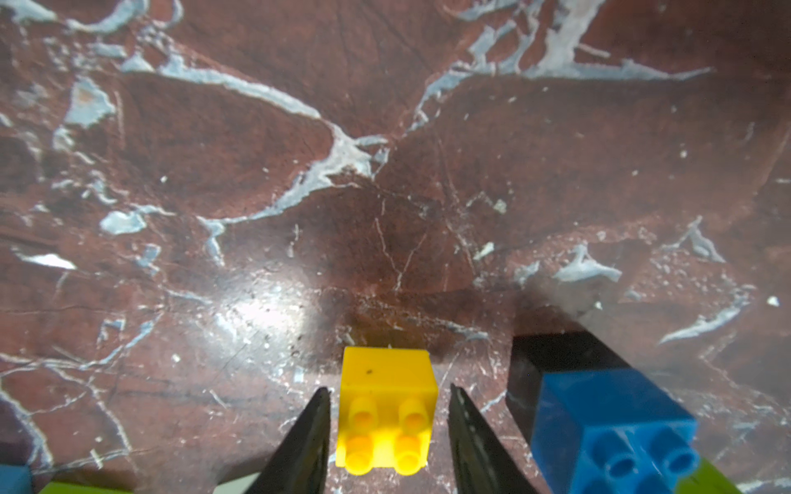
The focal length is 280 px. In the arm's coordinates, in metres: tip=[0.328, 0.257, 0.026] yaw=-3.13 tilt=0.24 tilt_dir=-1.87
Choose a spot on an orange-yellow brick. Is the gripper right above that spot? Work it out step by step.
Orange-yellow brick: pixel (388, 383)
Going straight down, the gripper lands at: (391, 400)
Offset right in the image ≈ -0.001 m
Offset up in the image ≈ 0.012 m
Image right, in the arm's axes = (cos(yaw), sin(yaw)) = (cos(-3.13), sin(-3.13)) = (-1.000, -0.012)
Image up, in the arm's axes = (-sin(yaw), cos(yaw)) = (0.012, -1.000)
Move = offset right × image right + offset up × image up = -0.001 × (-1.000, -0.012) + 0.012 × (0.012, -1.000) = (0.001, -0.012) m
Target = tip + move = (0.328, 0.257) + (0.001, -0.012) = (0.329, 0.245) m
Distance to move = √(0.001² + (-0.012)²) = 0.012 m
Lined up (within 0.02 m)? 0.012 < 0.02, so yes
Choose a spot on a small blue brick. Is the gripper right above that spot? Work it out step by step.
Small blue brick: pixel (614, 434)
Going straight down, the gripper lands at: (391, 400)
Offset right in the image ≈ 0.058 m
Offset up in the image ≈ 0.007 m (measured in the arm's xy plane; from this camera angle, the point appears below the landing spot)
Image right, in the arm's axes = (cos(yaw), sin(yaw)) = (cos(-3.13), sin(-3.13)) = (-1.000, -0.012)
Image up, in the arm's axes = (-sin(yaw), cos(yaw)) = (0.012, -1.000)
Move = offset right × image right + offset up × image up = 0.058 × (-1.000, -0.012) + 0.007 × (0.012, -1.000) = (-0.058, -0.008) m
Target = tip + move = (0.328, 0.257) + (-0.058, -0.008) = (0.270, 0.249) m
Distance to move = √((-0.058)² + (-0.008)²) = 0.059 m
Lined up (within 0.02 m)? 0.059 ≥ 0.02, so no
